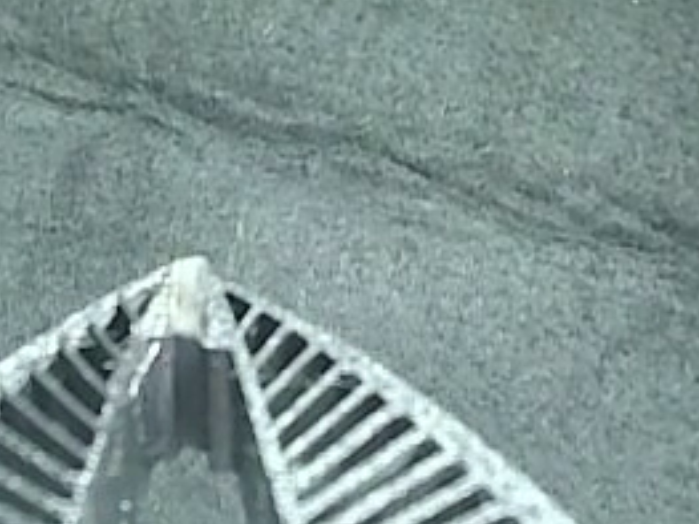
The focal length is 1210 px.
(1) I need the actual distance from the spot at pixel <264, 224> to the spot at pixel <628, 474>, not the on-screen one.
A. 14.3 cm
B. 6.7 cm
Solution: B
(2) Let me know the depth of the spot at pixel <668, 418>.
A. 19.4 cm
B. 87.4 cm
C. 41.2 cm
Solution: A
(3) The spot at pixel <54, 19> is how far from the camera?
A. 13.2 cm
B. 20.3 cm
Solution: B
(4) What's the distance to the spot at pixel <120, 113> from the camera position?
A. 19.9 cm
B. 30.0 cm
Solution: A
